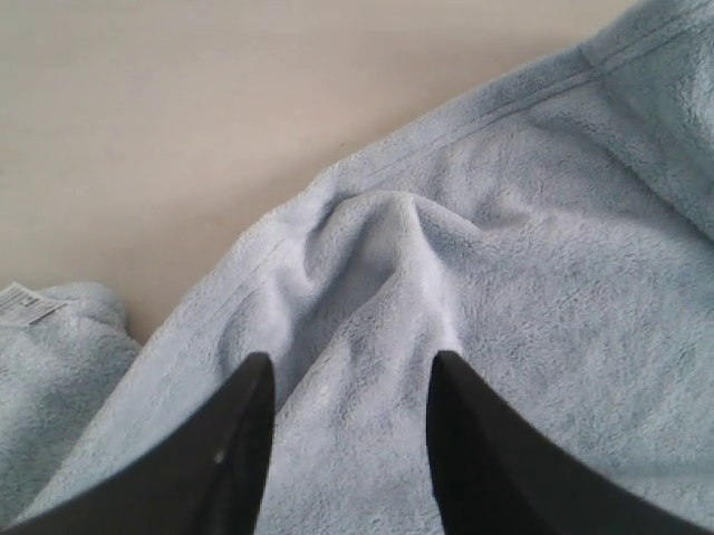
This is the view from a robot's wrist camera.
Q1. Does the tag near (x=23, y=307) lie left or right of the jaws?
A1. Left.

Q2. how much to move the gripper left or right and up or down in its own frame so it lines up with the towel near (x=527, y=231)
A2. Right: 9.4 cm and down: 2.4 cm.

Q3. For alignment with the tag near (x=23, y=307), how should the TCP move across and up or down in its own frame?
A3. Left: 17.9 cm and down: 6.6 cm.

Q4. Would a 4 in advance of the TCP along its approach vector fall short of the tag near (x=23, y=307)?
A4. Yes.

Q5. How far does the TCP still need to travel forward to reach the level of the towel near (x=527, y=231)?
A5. 17.4 cm.

